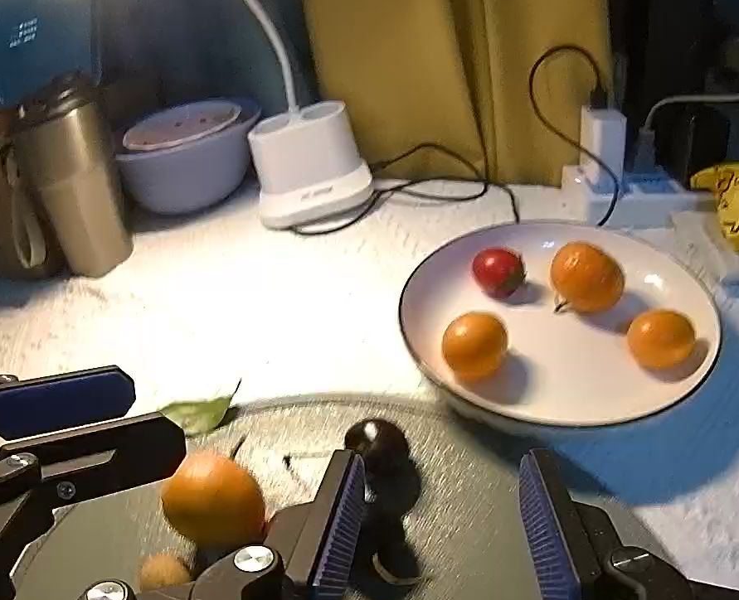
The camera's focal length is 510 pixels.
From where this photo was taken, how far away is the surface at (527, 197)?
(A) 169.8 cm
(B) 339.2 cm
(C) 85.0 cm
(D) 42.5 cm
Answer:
D
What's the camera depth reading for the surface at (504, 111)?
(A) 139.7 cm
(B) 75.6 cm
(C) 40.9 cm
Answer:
C
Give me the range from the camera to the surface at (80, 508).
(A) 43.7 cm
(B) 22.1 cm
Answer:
B
